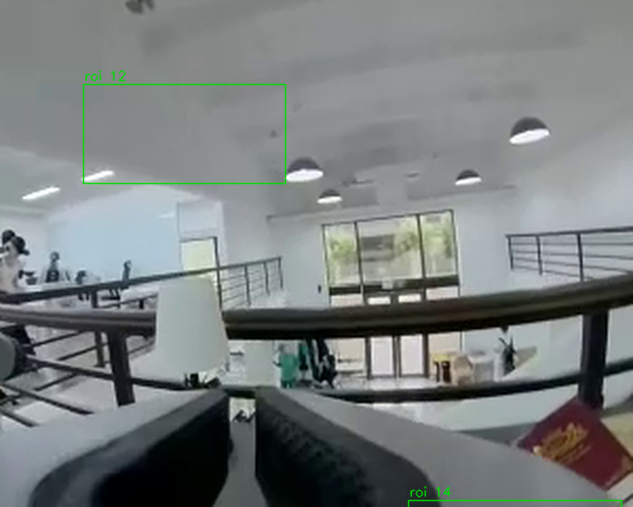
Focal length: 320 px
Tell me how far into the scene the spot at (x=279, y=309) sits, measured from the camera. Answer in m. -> 0.9 m
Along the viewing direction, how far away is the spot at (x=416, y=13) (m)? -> 3.1 m
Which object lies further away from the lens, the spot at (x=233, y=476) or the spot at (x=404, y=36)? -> The spot at (x=404, y=36)
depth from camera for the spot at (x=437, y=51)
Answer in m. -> 3.8 m
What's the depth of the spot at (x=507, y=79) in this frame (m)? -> 4.4 m
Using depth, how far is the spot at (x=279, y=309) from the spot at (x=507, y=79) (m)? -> 5.5 m
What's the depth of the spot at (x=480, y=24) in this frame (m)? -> 3.3 m
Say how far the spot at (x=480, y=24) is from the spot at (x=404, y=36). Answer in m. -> 1.0 m
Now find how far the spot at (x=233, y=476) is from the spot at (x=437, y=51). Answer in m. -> 4.8 m
